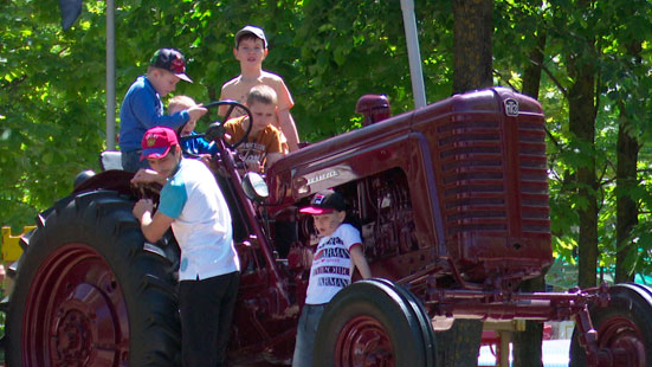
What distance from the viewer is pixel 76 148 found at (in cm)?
3459

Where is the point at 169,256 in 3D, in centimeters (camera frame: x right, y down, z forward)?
(-80, 37, 1414)

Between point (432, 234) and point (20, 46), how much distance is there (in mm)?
21206

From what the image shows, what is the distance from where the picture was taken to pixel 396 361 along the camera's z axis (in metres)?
11.8

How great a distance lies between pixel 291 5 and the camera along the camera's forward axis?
95.0 ft

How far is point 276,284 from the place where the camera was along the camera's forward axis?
14330mm

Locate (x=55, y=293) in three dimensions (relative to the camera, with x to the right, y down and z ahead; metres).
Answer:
(-1.50, 0.61, 15.30)

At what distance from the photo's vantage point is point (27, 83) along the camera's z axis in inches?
1371

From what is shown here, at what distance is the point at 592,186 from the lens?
31.8 metres

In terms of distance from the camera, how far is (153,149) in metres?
13.6

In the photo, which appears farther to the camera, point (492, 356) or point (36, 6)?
point (492, 356)

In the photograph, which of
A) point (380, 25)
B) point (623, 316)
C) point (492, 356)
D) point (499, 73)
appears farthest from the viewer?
point (492, 356)

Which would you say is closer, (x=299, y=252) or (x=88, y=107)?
(x=299, y=252)

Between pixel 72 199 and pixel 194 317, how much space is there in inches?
76.4

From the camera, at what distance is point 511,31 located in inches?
1067

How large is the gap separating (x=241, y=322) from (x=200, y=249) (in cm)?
120

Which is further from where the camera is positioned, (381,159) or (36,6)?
(36,6)

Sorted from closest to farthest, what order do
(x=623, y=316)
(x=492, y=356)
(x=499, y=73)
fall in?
(x=623, y=316), (x=499, y=73), (x=492, y=356)

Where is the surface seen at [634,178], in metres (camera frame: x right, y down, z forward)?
(3.63, -0.06, 32.65)

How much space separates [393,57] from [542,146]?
1484 centimetres

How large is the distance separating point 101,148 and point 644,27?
959 cm

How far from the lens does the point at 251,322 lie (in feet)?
47.6

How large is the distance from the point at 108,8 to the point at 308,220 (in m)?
14.5
